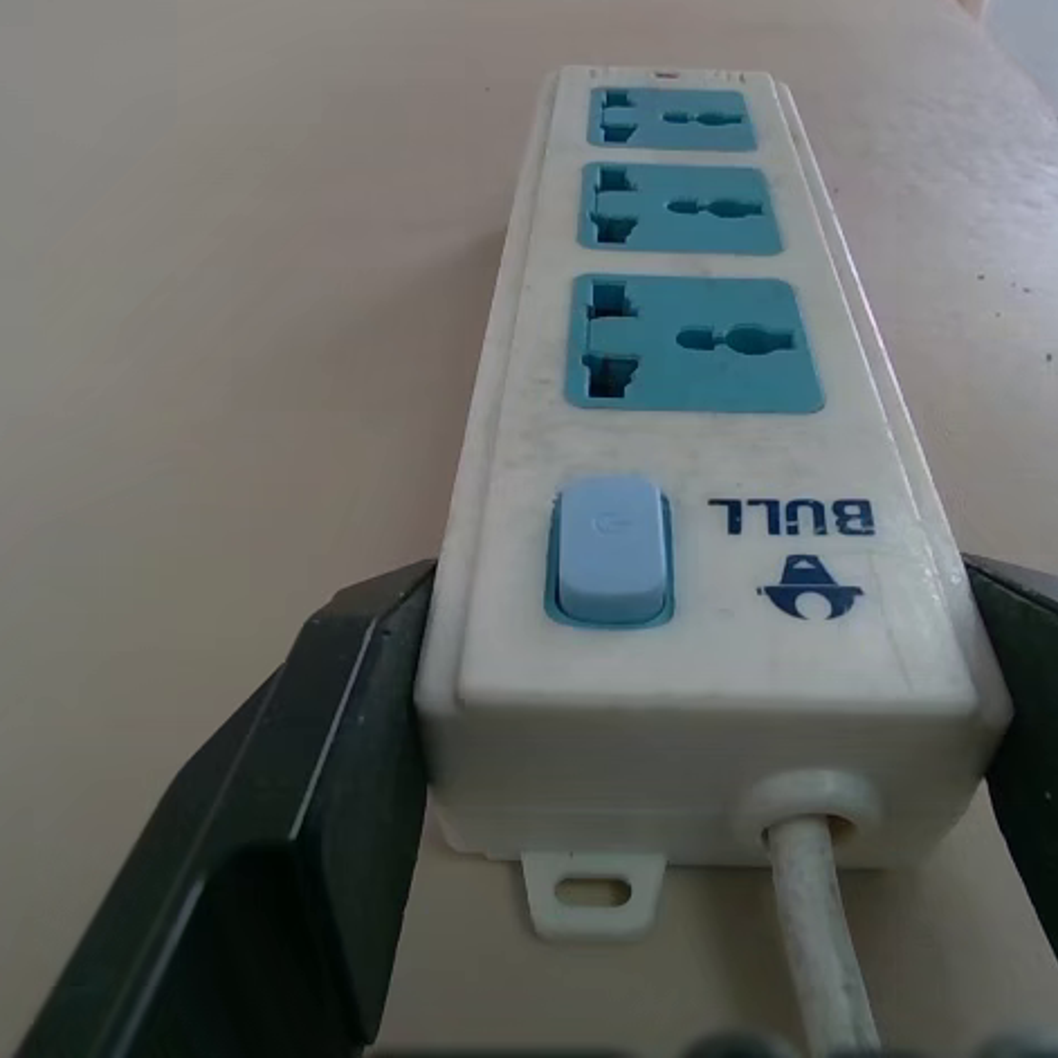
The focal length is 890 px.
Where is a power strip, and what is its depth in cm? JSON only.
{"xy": [706, 632], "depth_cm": 8.6}
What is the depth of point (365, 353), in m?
0.178
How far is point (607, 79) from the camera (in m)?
0.194
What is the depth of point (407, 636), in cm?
8.6
